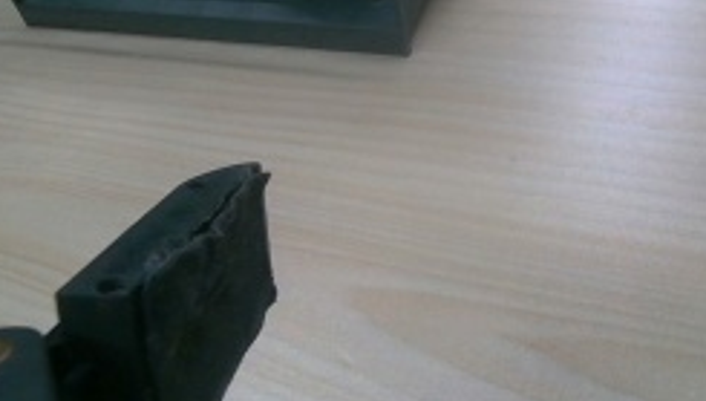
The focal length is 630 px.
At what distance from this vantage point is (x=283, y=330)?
177mm

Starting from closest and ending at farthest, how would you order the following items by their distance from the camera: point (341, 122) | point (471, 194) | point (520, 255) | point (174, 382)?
point (174, 382) → point (520, 255) → point (471, 194) → point (341, 122)

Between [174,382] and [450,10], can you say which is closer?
[174,382]

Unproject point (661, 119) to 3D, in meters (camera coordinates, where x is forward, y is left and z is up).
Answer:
(0.204, -0.107, 0.028)

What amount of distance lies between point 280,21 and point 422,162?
110 mm

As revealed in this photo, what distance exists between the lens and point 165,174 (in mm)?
239

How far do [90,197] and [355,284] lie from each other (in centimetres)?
11.1

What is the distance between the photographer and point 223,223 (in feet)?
0.272

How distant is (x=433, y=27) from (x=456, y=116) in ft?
0.225

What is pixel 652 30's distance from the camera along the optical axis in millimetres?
243

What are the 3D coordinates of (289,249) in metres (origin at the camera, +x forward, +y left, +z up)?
(0.198, 0.018, -0.015)

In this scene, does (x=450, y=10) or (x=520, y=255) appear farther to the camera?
(x=450, y=10)

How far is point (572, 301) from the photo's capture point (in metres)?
0.163

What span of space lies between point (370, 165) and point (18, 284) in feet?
0.376

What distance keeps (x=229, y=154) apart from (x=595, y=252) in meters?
0.137

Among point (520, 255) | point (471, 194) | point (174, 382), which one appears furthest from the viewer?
point (471, 194)

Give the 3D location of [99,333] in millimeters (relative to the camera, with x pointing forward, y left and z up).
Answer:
(68, 25, -13)

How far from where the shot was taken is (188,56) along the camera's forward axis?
302mm

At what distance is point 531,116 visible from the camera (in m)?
0.220

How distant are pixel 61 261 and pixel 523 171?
15.1cm

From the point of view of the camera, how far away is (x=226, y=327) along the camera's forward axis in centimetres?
8.6

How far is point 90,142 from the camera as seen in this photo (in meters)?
0.265

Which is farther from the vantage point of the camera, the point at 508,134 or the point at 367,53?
the point at 367,53
